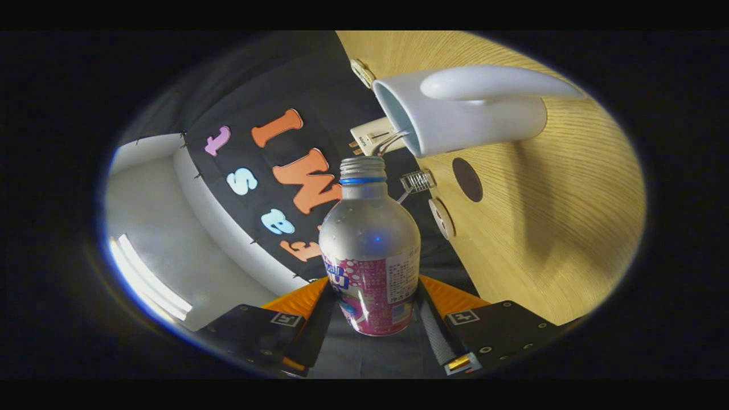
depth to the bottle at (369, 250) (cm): 9.4
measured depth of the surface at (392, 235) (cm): 9.7
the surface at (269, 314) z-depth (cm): 7.2
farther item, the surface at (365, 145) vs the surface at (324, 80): surface at (324, 80)
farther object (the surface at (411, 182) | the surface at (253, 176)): surface at (253, 176)
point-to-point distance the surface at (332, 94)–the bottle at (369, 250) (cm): 89.4
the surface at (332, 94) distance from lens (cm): 68.7
